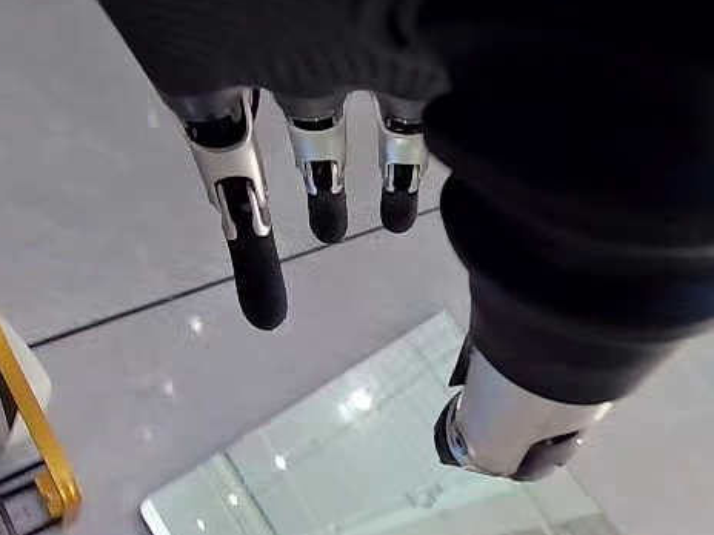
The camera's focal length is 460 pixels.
Roughly how far is the spot at pixel [337, 34] from the spot at pixel [8, 143] in the actual scene?
=> around 0.717 m
Give me the range from the camera to the spot at pixel [570, 196].
=> around 0.062 m
Camera distance of the spot at pixel [211, 489]?
=> around 0.510 m
For this image, determine the depth of the spot at pixel [182, 231].
=> around 0.661 m
